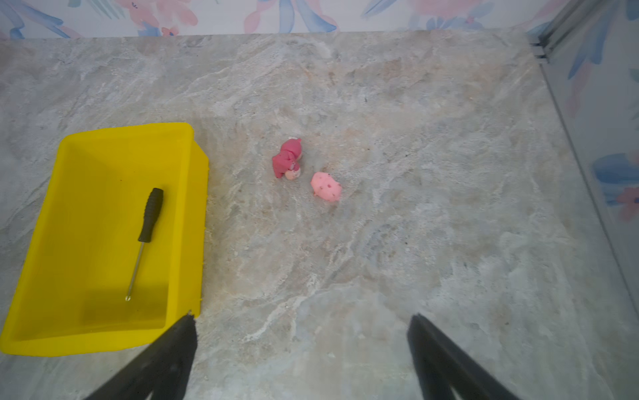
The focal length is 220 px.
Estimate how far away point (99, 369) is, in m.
0.276
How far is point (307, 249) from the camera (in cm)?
31.3
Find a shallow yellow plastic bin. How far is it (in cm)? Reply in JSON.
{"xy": [72, 314], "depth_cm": 28.4}
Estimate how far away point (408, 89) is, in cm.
39.6
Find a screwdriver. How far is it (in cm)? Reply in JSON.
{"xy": [156, 197], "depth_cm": 32.9}
